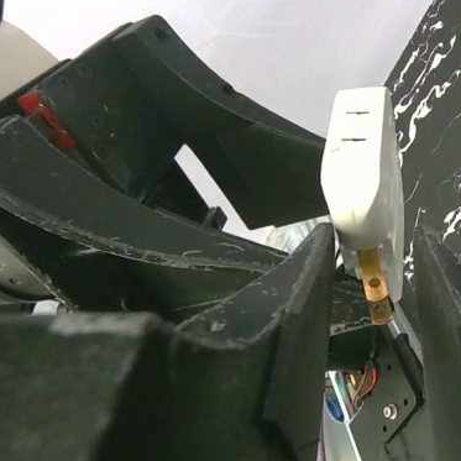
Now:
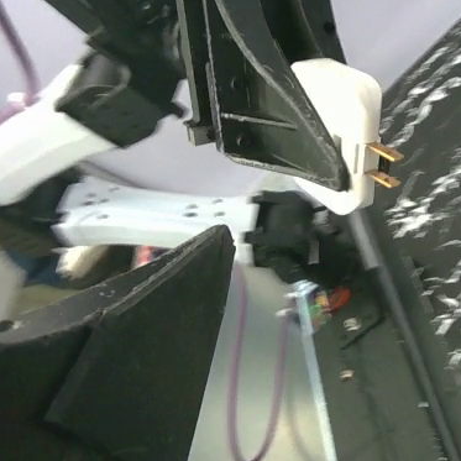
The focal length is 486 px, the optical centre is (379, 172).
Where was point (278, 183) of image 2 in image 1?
[283, 238]
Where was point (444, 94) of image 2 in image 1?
[427, 109]
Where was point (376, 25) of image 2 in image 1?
[334, 46]
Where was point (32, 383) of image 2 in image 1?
on the gripper
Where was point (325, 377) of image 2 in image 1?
out of view
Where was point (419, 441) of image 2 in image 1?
out of view
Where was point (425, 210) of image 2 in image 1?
hidden
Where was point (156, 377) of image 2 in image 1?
on the gripper
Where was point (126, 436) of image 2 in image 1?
on the gripper
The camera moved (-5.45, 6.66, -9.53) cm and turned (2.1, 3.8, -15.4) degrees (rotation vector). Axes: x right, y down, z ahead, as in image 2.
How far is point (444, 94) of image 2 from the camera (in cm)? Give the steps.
Match in image 1: (427, 109)
Lens distortion: small
Without the rotation = (427, 109) rotated by (-2.1, -3.8, 15.4) degrees = (407, 138)
Shift in y = 138 - 94 = 44 px
Pixels from centre = 138 - 172 = -34 px
Depth = (focal length * move down - pixels from centre * move ahead) / shift = (486 * 6.66 - (-34) * (-9.53)) / 44 = (3236.76 - 324.02) / 44 = 2912.74 / 44 = 66.2 cm
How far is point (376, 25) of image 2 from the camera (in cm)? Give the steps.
Match in image 1: (334, 46)
Lens distortion: small
Without the rotation = (334, 46) rotated by (-2.1, -3.8, 15.4) degrees = (335, 52)
Shift in x = 335 - 376 = -41 px
Pixels from centre = 335 - 379 = -44 px
Depth = (focal length * move right - pixels from centre * move ahead) / shift = (486 * (-5.45) - (-44) * (-9.53)) / (-41) = (-2648.7 - 419.32) / (-41) = -3068.02 / (-41) = 74.8 cm
